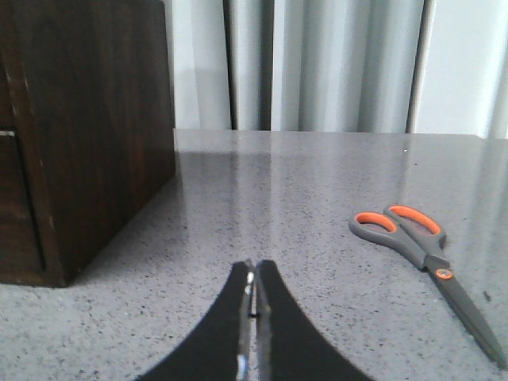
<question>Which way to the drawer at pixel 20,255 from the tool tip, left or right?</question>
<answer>left</answer>
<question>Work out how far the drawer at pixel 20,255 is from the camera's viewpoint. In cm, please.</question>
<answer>27.4</answer>
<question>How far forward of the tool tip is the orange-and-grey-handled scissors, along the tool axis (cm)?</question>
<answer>17.8</answer>
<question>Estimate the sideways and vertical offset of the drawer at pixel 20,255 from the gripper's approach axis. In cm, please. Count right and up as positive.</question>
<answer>-16.4, -7.4</answer>
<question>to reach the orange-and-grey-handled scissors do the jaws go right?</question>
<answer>yes</answer>
